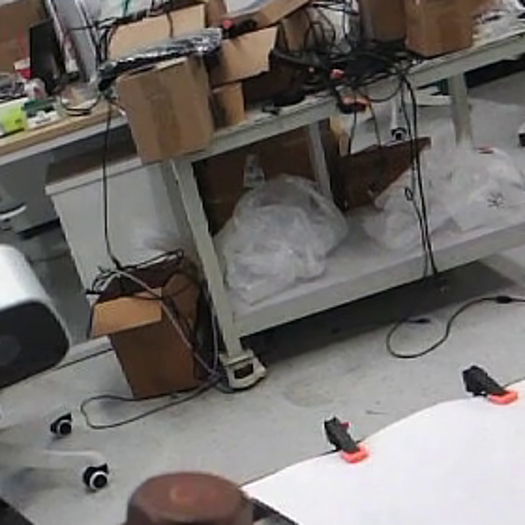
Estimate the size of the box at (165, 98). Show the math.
Actual size ≈ 22.6 cm
Edges: (157, 65), (179, 154)
Size in pixels = √((179 - 157)² + (154 - 65)²) = 92 px
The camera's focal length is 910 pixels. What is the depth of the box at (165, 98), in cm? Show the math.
Depth = focal length × actual size / size in pixels = 910 × 22.6 / 92 = 223.5 cm
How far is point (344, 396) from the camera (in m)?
2.56
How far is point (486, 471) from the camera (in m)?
0.67
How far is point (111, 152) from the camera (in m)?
3.10
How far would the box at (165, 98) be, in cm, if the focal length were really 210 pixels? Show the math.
Depth = focal length × actual size / size in pixels = 210 × 22.6 / 92 = 51.6 cm
